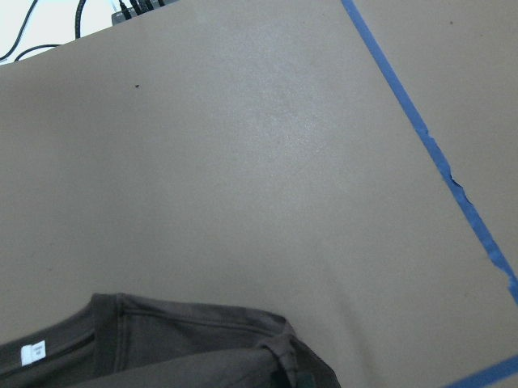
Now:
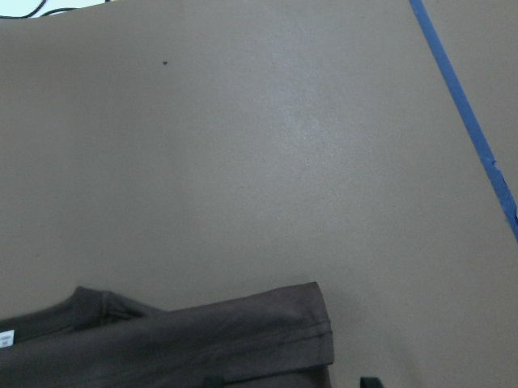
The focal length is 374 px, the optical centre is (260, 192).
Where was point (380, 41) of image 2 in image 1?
[320, 41]
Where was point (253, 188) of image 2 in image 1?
[228, 184]
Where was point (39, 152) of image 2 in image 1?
[38, 180]
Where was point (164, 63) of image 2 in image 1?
[136, 86]
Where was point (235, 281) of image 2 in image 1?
[224, 264]
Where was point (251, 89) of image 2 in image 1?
[215, 98]
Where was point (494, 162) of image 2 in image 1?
[427, 131]
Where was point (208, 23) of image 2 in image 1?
[169, 45]
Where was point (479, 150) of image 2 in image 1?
[414, 124]
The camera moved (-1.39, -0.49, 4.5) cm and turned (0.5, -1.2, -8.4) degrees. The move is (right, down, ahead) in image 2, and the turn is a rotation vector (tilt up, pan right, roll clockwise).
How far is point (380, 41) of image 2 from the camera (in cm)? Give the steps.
Same point in image 1: (320, 41)
Lens distortion: small
Without the rotation = (320, 41) rotated by (-0.5, 1.2, 8.4) degrees = (349, 55)
Shift in x = 349 - 380 = -31 px
Pixels from centre = 349 - 260 = 89 px
Depth = (focal length × move right - pixels from centre × move ahead) / shift = (374 × (-1.39) - 89 × 4.5) / (-31) = (-519.86 - 400.5) / (-31) = -920.36 / (-31) = 29.7 cm
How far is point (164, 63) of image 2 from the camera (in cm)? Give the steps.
Same point in image 1: (136, 86)
Lens distortion: small
Without the rotation = (136, 86) rotated by (-0.5, 1.2, 8.4) degrees = (161, 74)
Shift in y = 74 - 63 = 11 px
Pixels from centre = 74 - 192 = -118 px
Depth = (focal length × move down - pixels from centre × move ahead) / shift = (374 × (-0.49) - (-118) × 4.5) / 11 = (-183.26 - (-531)) / 11 = 347.74 / 11 = 31.6 cm
